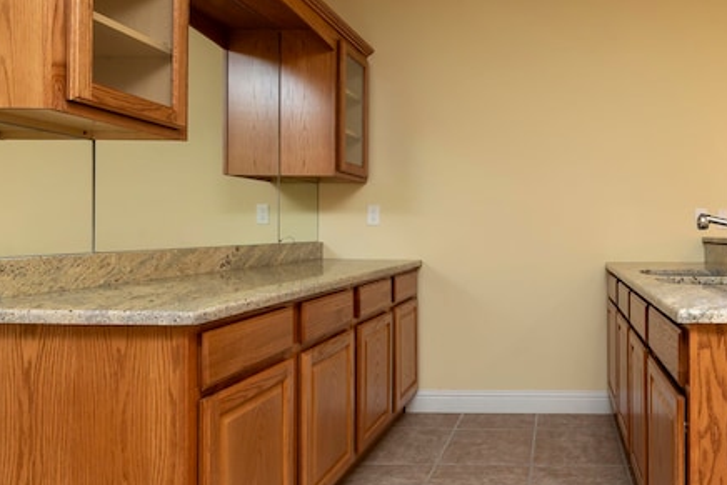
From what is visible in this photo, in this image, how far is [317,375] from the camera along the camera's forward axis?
7.65 feet

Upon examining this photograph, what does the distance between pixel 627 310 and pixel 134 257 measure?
1.85 meters

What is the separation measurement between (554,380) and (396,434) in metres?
0.97

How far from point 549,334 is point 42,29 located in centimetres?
302

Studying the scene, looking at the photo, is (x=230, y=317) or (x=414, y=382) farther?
(x=414, y=382)

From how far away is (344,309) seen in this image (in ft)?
8.71

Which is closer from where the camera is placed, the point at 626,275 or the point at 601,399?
the point at 626,275

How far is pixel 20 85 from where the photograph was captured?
63.1 inches

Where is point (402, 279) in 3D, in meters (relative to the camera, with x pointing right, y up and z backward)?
(0.19, -0.18, -3.62)

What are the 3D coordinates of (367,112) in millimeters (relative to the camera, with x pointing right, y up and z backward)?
(25, 701, -4001)

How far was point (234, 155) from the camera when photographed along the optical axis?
3.18 metres

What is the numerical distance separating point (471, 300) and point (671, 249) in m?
1.09

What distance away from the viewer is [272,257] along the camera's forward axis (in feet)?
10.9

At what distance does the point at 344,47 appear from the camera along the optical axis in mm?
3593

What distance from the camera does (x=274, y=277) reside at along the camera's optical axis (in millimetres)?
2573

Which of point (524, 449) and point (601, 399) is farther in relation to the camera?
point (601, 399)

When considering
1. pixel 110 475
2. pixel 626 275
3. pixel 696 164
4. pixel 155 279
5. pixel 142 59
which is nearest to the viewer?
pixel 110 475

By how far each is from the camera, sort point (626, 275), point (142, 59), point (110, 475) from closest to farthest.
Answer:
1. point (110, 475)
2. point (142, 59)
3. point (626, 275)

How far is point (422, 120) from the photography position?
158 inches

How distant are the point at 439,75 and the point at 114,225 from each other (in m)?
2.26

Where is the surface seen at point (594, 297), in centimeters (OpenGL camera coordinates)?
(123, -29, -388)

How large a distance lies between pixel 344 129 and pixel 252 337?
1.93 m

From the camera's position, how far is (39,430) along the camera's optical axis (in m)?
1.54
